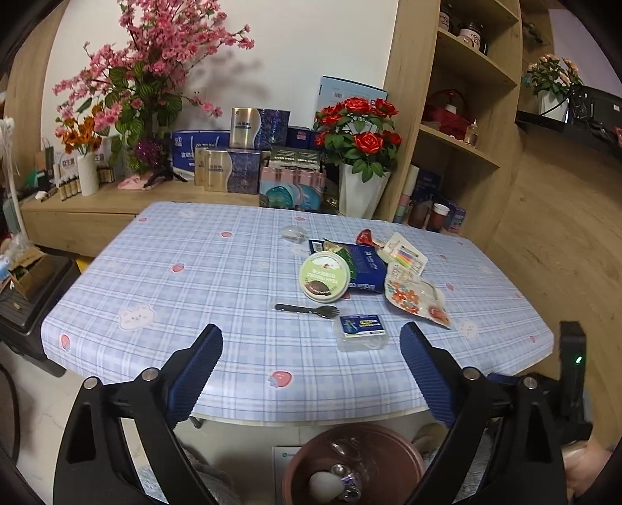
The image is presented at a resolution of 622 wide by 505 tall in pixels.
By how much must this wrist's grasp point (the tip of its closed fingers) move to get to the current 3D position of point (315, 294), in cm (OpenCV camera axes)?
(1.1, 2.5, 26.7)

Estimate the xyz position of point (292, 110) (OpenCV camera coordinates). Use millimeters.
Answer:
(-73, -625, 870)

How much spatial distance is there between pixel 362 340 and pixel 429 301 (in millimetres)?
182

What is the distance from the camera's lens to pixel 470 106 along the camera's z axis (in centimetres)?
75.1

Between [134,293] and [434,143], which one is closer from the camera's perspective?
[134,293]

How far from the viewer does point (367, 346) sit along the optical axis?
1.125 ft

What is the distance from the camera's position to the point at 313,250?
46.7 centimetres

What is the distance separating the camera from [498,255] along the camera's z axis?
31.00 inches

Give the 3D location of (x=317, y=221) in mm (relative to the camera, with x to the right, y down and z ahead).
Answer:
(24, -108, 688)

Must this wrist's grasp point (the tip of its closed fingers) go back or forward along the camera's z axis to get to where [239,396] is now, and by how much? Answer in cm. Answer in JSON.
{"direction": "forward", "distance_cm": 11.8}

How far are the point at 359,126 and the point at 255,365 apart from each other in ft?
2.04

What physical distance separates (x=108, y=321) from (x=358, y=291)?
45.2cm

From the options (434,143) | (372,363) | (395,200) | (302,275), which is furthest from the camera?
(434,143)

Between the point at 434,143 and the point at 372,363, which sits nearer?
the point at 372,363

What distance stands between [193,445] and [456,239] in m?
1.16

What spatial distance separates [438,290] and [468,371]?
1.512 ft

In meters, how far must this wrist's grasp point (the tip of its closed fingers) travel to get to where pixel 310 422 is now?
0.21

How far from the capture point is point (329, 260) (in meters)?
0.41

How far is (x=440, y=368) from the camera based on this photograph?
73mm

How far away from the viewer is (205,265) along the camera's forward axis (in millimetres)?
437

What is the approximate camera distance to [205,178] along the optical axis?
2.711ft

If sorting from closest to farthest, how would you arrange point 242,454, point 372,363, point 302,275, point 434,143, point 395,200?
1. point 372,363
2. point 302,275
3. point 242,454
4. point 395,200
5. point 434,143

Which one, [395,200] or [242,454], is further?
[395,200]

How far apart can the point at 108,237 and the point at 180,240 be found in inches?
21.51

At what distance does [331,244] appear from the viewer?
0.47 meters

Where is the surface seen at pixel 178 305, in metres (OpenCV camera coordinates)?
(-0.212, 0.077, 0.341)

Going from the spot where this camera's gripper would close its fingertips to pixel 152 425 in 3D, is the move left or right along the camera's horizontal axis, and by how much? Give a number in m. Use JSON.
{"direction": "left", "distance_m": 0.044}
